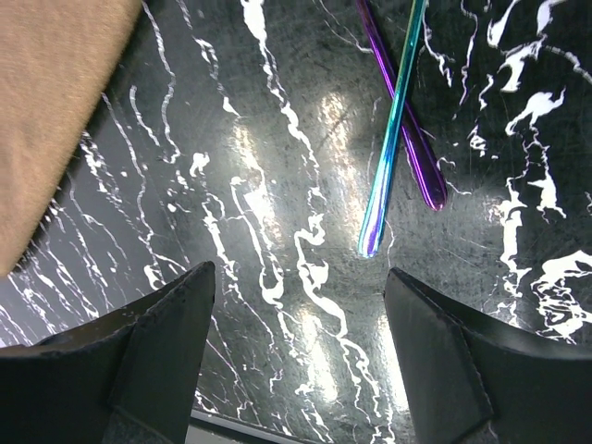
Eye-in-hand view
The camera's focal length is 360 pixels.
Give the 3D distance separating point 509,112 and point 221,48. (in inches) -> 6 inches
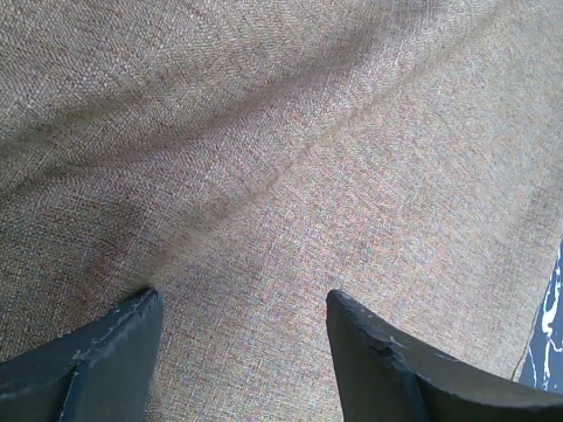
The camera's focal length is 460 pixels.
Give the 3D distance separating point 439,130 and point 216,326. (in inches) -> 6 inches
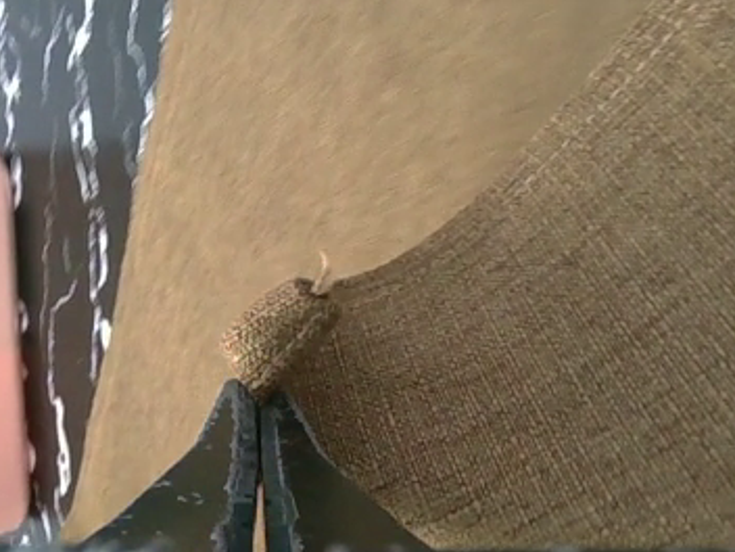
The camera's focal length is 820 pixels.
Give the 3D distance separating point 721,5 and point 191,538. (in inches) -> 5 inches
